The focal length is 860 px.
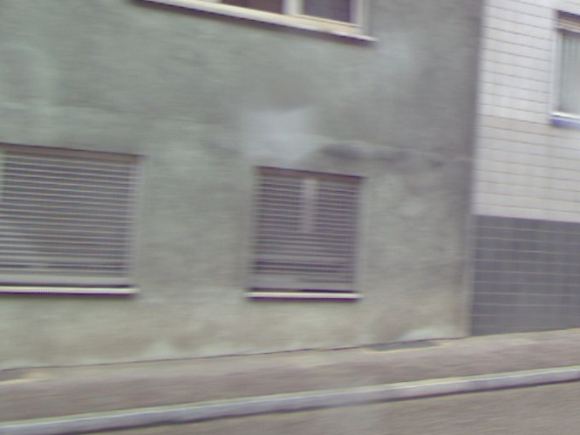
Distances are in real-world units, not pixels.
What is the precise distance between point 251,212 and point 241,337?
120 cm

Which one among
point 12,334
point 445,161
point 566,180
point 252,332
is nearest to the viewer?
point 12,334

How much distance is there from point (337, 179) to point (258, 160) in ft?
2.85

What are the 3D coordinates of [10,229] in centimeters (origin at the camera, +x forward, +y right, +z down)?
(818, -240, 9)

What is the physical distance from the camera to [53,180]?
8356 millimetres

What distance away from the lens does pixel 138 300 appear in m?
8.41

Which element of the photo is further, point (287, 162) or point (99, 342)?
point (287, 162)

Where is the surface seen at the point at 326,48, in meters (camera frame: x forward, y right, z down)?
(8.93, 0.39, -1.68)

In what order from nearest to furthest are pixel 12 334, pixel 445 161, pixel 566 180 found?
pixel 12 334
pixel 445 161
pixel 566 180

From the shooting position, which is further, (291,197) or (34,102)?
(291,197)

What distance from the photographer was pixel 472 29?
9.52 m

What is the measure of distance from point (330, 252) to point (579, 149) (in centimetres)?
343

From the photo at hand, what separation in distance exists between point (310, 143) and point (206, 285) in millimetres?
1733

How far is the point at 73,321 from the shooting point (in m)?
8.25

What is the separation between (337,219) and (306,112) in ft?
3.75

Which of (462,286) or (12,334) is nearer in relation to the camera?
(12,334)

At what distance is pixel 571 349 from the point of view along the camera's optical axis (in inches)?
333

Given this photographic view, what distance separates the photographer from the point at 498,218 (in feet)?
32.0

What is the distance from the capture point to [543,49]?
990cm

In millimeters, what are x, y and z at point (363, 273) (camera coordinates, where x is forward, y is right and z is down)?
(9131, 788, 570)

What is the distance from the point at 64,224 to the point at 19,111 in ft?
3.39

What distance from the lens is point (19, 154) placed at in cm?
815

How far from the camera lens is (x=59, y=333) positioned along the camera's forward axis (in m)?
8.19
